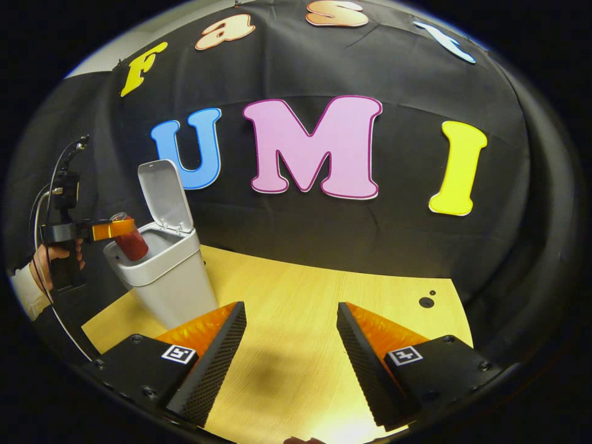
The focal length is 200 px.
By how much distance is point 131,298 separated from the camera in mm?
502

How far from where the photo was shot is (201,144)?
543 millimetres

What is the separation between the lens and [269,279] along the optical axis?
65.8 centimetres

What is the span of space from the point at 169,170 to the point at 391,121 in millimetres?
537

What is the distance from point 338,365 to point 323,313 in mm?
193

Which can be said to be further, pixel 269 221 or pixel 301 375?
pixel 269 221

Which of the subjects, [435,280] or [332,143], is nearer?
[332,143]

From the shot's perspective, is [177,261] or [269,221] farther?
[269,221]

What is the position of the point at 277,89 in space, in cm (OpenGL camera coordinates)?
(-4.5, 40.7, -41.5)

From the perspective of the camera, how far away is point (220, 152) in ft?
1.810

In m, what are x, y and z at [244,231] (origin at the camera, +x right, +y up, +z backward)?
(-0.189, -0.039, -0.702)

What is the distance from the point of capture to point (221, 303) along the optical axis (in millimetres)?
541

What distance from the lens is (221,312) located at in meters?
0.121

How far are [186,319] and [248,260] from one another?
39.0 cm

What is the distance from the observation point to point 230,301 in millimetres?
551

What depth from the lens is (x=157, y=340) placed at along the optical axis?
63 mm

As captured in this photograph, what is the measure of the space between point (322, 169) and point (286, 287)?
43.2 cm

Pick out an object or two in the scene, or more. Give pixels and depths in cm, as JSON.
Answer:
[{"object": "light wooden tabletop", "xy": [320, 290], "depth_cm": 60.0}]
